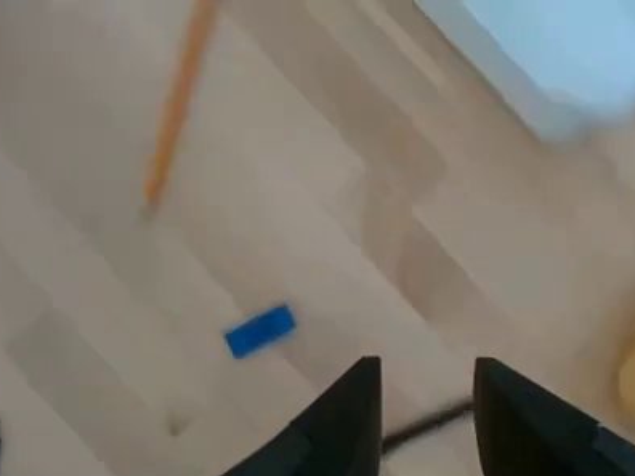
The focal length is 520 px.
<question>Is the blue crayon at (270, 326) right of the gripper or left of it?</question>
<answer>left</answer>
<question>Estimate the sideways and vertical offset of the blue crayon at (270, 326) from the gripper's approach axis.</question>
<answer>3.7 inches left and 4.0 inches down</answer>
